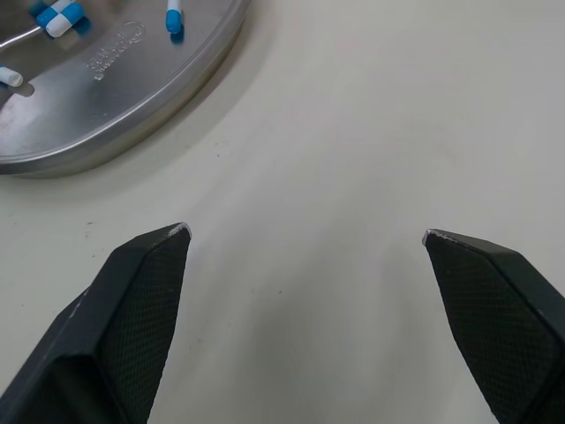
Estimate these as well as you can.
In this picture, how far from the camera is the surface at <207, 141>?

0.154m

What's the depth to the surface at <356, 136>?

0.154m

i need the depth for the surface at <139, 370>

0.065m

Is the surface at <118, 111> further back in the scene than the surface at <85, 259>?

Yes

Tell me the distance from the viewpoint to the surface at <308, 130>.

0.155m

